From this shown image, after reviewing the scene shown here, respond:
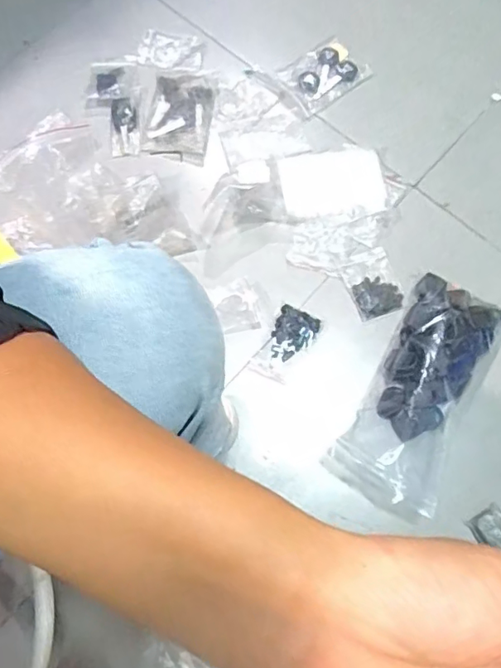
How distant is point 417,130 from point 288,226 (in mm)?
251

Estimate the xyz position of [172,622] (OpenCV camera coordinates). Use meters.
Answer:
(-0.023, 0.086, 0.158)

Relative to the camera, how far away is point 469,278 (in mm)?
704

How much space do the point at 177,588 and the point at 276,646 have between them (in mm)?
32

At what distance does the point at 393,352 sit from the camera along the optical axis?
652mm

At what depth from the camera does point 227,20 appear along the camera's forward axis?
875 millimetres

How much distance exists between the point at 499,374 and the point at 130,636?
21.19 inches

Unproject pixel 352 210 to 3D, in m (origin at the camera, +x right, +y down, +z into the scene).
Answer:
(0.139, -0.168, 0.719)

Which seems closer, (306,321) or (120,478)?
(120,478)

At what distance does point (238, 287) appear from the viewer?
685 mm

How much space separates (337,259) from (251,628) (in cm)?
60.4

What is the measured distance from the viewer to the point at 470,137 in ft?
2.53

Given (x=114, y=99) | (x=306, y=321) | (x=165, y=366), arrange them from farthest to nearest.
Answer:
(x=114, y=99) → (x=306, y=321) → (x=165, y=366)

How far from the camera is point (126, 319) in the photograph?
0.22m

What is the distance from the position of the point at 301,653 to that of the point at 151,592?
0.05 m

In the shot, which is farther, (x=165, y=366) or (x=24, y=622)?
(x=24, y=622)

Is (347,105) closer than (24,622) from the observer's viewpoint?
No

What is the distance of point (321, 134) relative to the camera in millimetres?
777

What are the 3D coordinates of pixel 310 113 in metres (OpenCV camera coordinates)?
(0.091, -0.331, 0.792)

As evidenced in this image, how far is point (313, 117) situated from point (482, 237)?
30.3cm

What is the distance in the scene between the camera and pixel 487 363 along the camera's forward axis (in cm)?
66.6

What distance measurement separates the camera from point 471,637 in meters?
0.14

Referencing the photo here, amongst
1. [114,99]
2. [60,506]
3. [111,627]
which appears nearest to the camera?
[60,506]
